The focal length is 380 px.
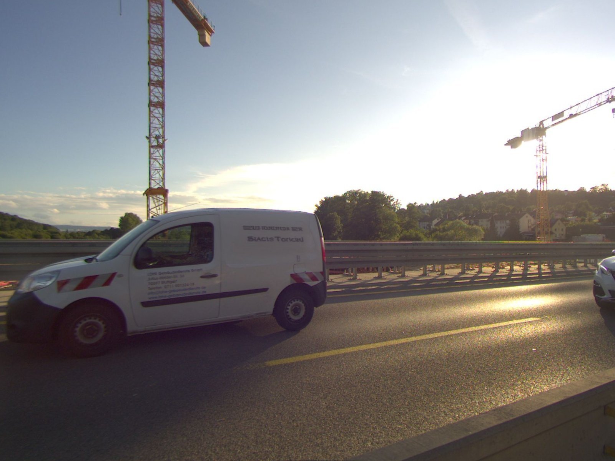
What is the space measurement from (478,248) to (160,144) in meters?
43.0

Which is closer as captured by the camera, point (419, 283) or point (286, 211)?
point (286, 211)

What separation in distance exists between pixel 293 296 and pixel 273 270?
514mm

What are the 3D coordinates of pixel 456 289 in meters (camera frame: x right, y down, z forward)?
(3.88, 1.49, 9.72)

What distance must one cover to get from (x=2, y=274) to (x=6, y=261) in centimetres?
24

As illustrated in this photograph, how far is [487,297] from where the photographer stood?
867 cm

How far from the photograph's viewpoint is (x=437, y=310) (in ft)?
23.5

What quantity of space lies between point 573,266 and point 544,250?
169 centimetres

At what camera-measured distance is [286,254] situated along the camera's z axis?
18.8 feet

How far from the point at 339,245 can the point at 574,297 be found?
6.27 metres

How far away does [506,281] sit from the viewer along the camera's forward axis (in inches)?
455

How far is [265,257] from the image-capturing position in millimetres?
5552

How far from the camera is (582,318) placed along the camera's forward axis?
6.55 meters

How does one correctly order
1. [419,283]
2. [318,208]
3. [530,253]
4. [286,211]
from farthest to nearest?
[530,253], [419,283], [318,208], [286,211]

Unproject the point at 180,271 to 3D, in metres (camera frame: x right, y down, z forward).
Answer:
(-1.66, 0.52, 5.03)

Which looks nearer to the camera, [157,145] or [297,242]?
[297,242]

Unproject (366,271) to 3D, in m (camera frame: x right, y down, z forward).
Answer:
(1.02, 0.67, 6.45)

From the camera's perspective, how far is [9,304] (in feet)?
23.4

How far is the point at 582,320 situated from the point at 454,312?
2.15 m

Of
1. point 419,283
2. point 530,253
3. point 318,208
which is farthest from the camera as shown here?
point 530,253

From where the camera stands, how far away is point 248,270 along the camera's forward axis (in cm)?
543

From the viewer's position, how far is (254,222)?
18.4ft

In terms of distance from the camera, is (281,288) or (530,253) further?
(530,253)
